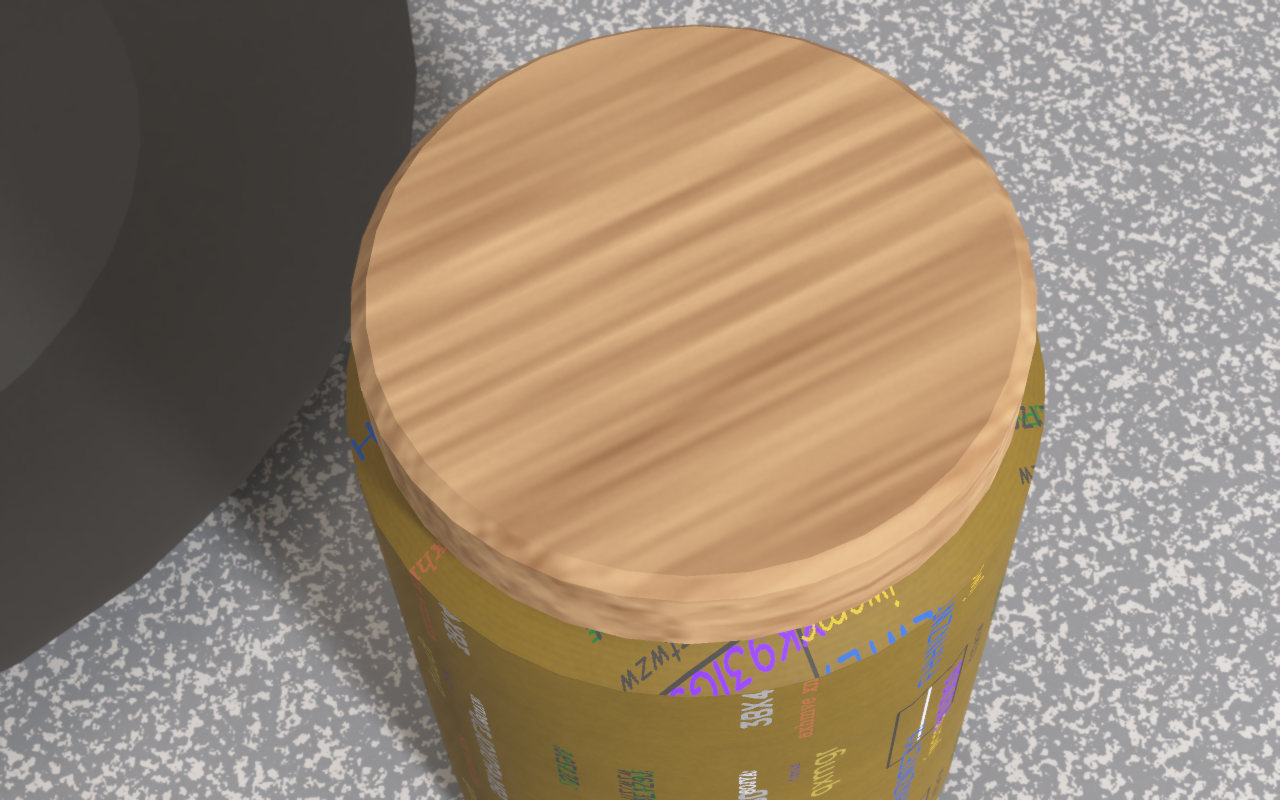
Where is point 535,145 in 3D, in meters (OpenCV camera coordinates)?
(-0.012, -0.030, 0.241)

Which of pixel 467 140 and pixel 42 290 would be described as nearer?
pixel 467 140

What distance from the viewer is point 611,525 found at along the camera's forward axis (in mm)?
216

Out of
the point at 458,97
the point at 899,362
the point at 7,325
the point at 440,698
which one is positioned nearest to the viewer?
the point at 899,362

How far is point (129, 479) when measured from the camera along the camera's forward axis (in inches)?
13.68

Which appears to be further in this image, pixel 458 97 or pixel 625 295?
pixel 458 97

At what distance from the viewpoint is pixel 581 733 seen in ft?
0.799

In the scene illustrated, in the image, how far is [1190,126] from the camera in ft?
1.300

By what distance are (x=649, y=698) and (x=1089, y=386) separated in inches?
6.47

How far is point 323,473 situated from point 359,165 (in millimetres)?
58

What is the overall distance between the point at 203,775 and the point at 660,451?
0.149 m

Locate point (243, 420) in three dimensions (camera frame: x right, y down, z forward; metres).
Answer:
(-0.068, 0.004, 0.350)

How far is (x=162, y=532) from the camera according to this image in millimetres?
338

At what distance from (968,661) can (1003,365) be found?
0.186 ft

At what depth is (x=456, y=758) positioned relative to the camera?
0.987 feet

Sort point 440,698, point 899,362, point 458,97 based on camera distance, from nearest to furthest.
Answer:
1. point 899,362
2. point 440,698
3. point 458,97

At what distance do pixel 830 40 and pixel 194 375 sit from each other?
14.4 centimetres

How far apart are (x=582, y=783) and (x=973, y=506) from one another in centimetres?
6.6

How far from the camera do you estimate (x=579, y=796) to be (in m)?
0.264

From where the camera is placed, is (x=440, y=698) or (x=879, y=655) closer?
(x=879, y=655)

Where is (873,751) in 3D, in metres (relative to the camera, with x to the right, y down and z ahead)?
(0.030, 0.045, 0.260)

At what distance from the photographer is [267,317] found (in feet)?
1.190

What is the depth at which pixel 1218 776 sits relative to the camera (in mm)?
330
